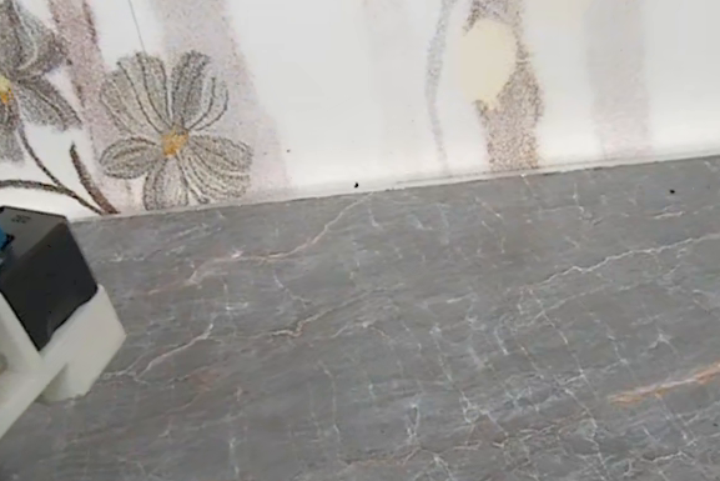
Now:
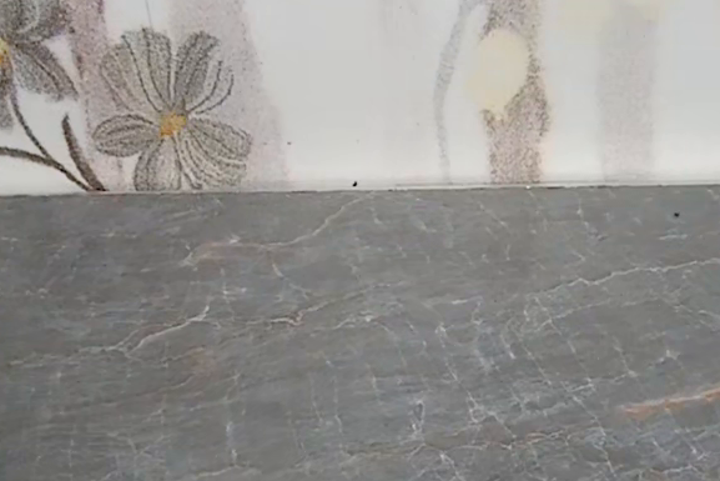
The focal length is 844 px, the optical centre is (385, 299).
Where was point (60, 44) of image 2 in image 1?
[60, 76]
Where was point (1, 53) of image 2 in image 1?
[6, 90]
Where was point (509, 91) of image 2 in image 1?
[500, 80]
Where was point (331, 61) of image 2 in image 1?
[319, 68]
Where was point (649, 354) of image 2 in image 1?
[642, 339]
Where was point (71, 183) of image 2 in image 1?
[85, 208]
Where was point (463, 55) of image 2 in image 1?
[450, 48]
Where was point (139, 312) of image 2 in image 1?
[147, 334]
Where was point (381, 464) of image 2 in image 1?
[377, 470]
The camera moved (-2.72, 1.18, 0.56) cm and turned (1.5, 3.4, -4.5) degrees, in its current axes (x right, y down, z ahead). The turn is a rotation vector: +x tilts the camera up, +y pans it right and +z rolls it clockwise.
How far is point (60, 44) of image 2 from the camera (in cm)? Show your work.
In image 1: (60, 76)
Lens distortion: small, but non-square pixels can throw off triangulation
Depth by eye ≈ 50.3 cm
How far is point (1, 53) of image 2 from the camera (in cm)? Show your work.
In image 1: (6, 90)
Lens distortion: small, but non-square pixels can throw off triangulation
Depth by eye ≈ 51.0 cm
